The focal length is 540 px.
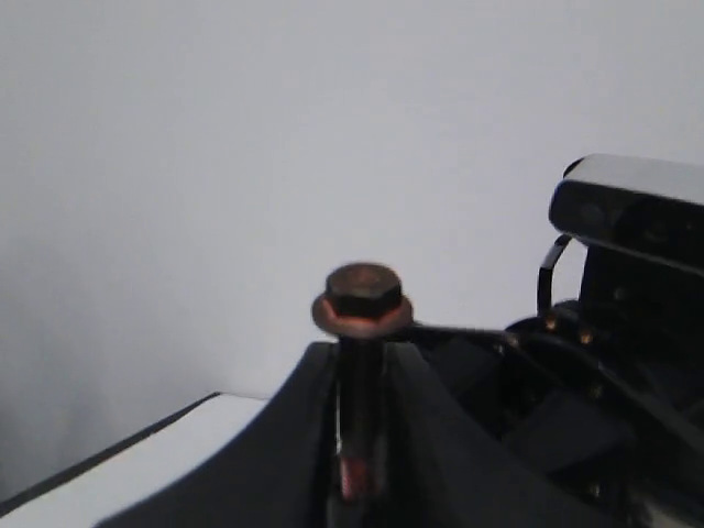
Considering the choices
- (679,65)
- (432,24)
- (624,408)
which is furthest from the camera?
(432,24)

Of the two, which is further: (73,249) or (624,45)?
(73,249)

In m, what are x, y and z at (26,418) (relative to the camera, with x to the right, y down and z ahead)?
(-0.645, 0.353, 1.087)

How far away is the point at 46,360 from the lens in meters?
1.021

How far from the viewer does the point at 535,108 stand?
592mm

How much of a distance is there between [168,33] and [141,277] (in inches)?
14.76

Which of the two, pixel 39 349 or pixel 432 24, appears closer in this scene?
pixel 432 24

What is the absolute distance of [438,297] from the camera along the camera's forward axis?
68.1 cm

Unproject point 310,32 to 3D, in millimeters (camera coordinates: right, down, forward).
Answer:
(-52, -255, 669)

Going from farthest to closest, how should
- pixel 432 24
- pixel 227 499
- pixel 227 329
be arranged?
pixel 227 329, pixel 432 24, pixel 227 499

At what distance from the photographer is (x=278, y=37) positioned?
688 millimetres

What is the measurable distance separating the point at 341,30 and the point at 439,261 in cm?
30.4

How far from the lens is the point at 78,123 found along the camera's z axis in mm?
851

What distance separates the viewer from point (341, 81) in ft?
2.191

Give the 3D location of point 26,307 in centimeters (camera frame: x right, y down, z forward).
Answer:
(-59.6, 12.3, 100.4)

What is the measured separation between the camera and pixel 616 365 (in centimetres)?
16.9

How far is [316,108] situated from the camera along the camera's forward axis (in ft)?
2.257

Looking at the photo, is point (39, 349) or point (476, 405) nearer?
point (476, 405)

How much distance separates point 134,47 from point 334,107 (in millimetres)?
322

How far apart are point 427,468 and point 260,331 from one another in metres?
0.755

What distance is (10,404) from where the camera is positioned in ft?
3.599

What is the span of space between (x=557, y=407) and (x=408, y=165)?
1.707 feet

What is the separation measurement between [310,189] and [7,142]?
572mm
